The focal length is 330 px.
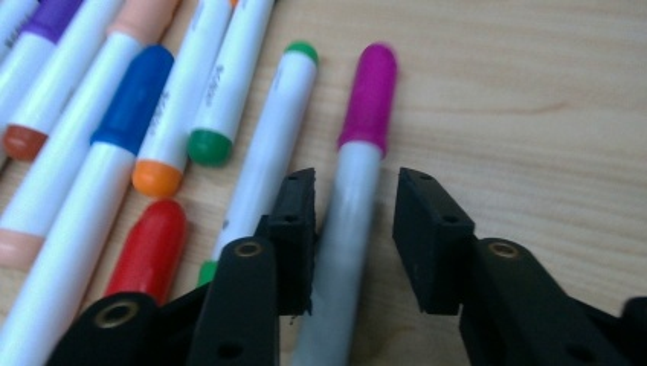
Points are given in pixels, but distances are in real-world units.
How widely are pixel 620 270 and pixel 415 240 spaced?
7.8 cm

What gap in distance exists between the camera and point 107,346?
47mm

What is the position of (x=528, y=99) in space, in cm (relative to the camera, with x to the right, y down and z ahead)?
(8.3, -3.3, 13.2)

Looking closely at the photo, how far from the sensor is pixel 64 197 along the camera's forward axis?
0.354ft

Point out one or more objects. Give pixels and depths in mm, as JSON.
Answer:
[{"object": "magenta-capped marker", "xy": [366, 107], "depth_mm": 118}]

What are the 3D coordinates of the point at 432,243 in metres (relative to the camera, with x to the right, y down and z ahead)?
(0.024, 0.013, 0.072)

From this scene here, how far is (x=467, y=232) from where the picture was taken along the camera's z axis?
2.76 inches

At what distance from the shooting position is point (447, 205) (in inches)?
3.00

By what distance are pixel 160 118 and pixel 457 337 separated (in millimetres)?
119

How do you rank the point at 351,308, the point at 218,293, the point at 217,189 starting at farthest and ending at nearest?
the point at 217,189 > the point at 351,308 > the point at 218,293

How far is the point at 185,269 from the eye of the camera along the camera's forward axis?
0.353 feet

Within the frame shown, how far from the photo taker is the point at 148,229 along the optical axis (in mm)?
99

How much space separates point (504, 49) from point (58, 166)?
17.8 centimetres

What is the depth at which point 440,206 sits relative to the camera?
7.6 centimetres

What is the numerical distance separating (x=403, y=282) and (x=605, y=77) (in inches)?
4.81

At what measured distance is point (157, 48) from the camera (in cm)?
12.9

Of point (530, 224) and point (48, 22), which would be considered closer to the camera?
point (530, 224)

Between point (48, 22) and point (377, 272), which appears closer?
point (377, 272)
